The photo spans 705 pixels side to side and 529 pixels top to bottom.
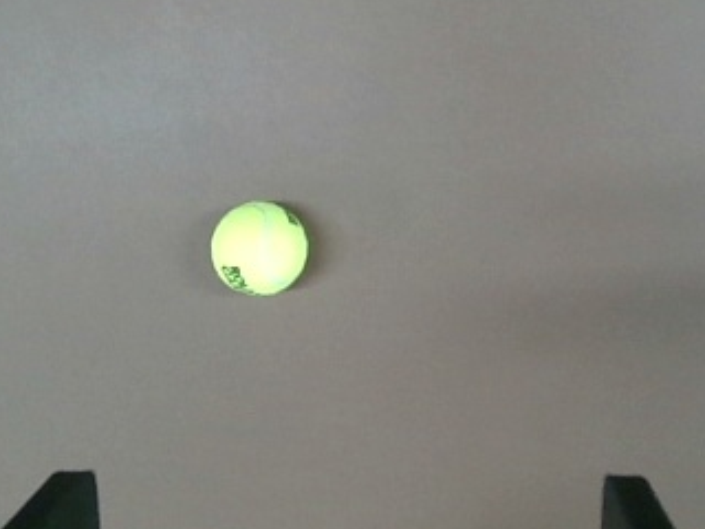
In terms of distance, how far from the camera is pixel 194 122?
0.645m

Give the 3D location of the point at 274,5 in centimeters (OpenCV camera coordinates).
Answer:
(-5.8, -19.3, 62.7)

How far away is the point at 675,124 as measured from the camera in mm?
622

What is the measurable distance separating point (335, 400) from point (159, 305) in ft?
0.505

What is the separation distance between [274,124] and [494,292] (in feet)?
0.688

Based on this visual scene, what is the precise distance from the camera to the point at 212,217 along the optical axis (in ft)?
2.151

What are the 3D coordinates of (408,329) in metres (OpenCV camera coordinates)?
(0.044, 0.049, 0.660)

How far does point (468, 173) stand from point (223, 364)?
0.239 metres

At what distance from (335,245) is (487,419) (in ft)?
0.589

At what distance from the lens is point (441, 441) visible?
0.673 metres

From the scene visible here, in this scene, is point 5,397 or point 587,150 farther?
point 5,397

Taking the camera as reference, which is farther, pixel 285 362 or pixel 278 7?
pixel 285 362

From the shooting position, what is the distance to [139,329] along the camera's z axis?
67.3cm

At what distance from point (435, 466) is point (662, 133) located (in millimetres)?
309

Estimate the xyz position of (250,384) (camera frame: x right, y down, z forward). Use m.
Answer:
(-0.078, 0.092, 0.675)

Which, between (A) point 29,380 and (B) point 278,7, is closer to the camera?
(B) point 278,7

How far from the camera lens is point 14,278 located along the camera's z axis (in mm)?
673

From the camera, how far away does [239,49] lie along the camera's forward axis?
63.4 centimetres

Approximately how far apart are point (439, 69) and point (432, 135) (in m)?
0.049

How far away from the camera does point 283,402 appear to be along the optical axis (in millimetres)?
676

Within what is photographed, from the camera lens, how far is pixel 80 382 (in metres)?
0.683
